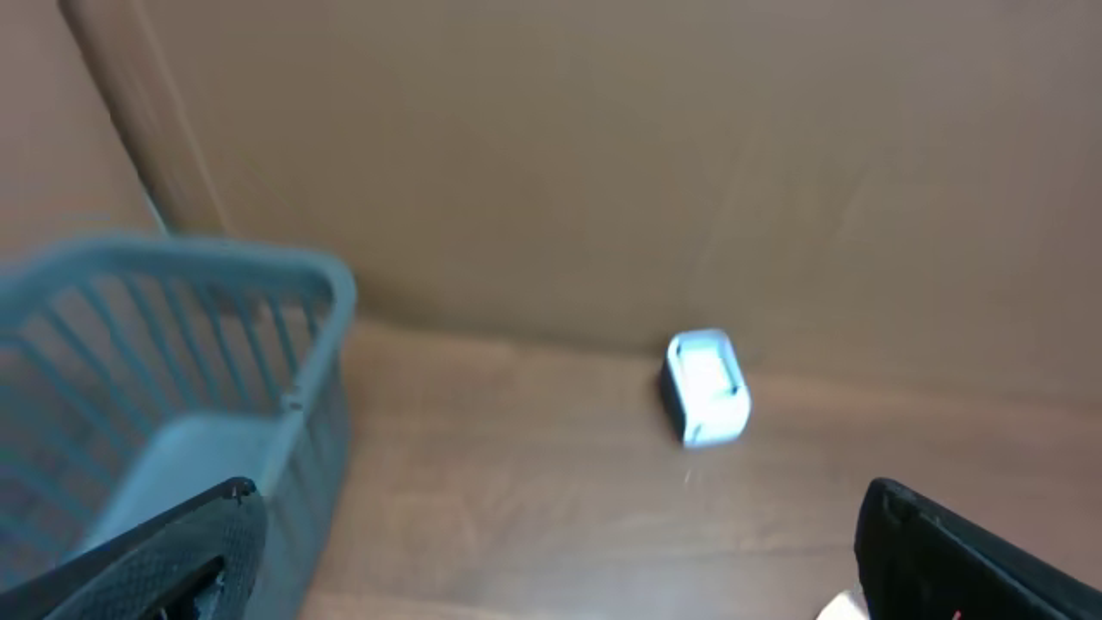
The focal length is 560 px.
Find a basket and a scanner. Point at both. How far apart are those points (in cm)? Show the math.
Basket: pixel (173, 396), depth ~ 66.7 cm
Scanner: pixel (706, 388), depth ~ 72.4 cm
Offset in the image plane ~ 65.6 cm
Depth offset = 72.4 - 66.7 = 5.7 cm
Total distance = sqrt(offset in the image plane**2 + depth offset**2) = sqrt(65.6**2 + 5.7**2) = 65.8 cm
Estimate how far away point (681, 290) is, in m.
0.76
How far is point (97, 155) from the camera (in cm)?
67.6
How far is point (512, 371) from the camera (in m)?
0.81
